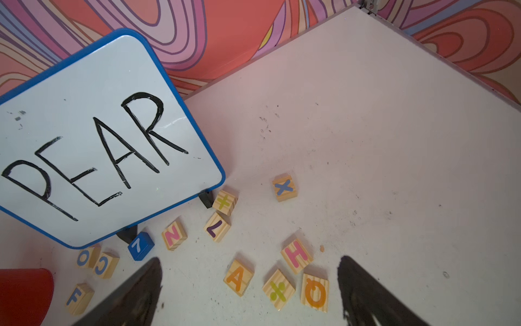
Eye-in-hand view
gripper aim correction toward the block at pixel (279, 290): 0.032 metres right and 0.147 metres down
forward distance from the jaw tips along the approach axis to the whiteboard at pixel (107, 155): 0.165 metres
left/right shift for the whiteboard at pixel (107, 155): 0.203 metres left
the block at pixel (279, 290) depth value: 0.229 metres
